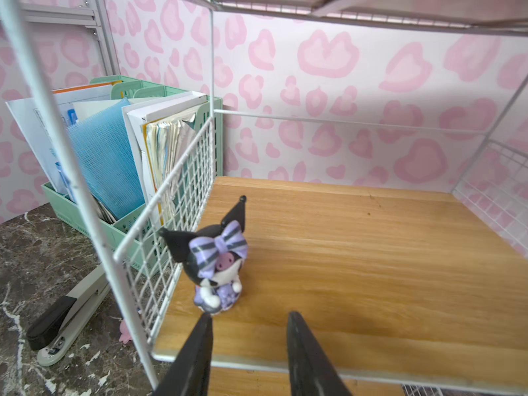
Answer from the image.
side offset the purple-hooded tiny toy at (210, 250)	0.02 m left
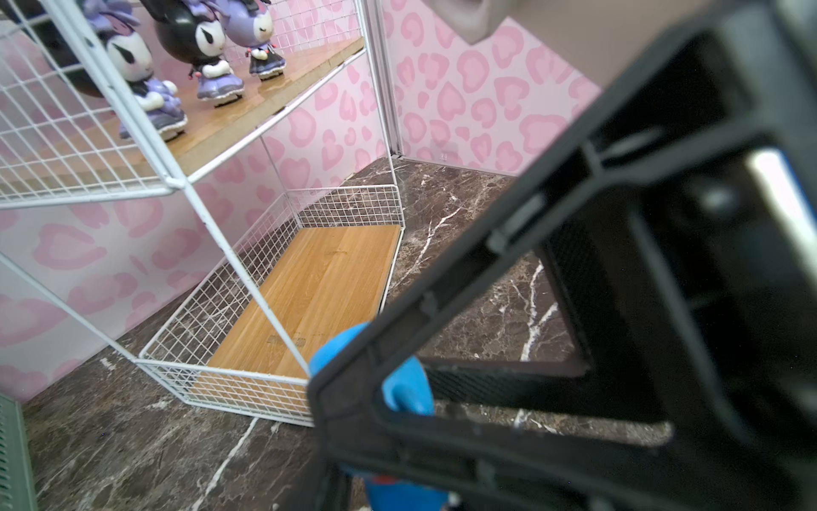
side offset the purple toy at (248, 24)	0.11 m left
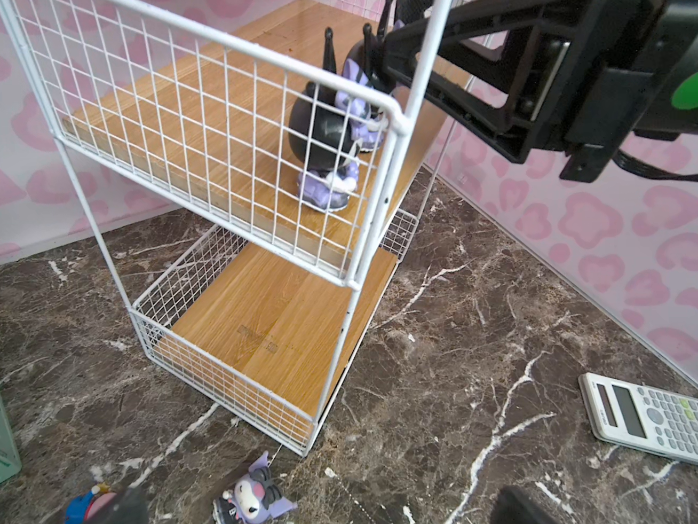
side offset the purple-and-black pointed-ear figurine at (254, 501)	0.05 m left
